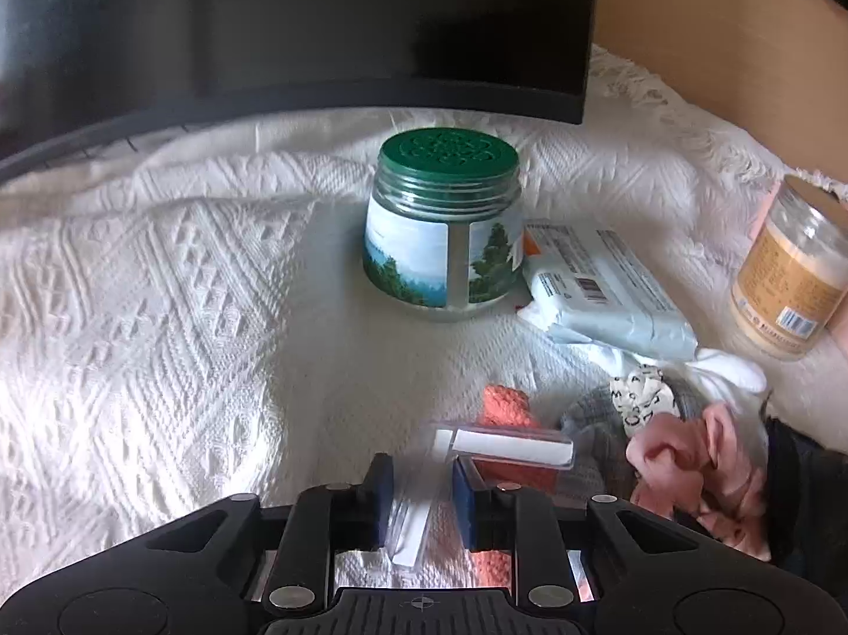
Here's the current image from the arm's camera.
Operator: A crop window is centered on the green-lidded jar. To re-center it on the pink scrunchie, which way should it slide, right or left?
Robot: Right
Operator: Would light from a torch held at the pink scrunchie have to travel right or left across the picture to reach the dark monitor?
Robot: Left
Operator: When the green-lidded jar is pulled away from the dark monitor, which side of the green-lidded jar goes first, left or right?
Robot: Right
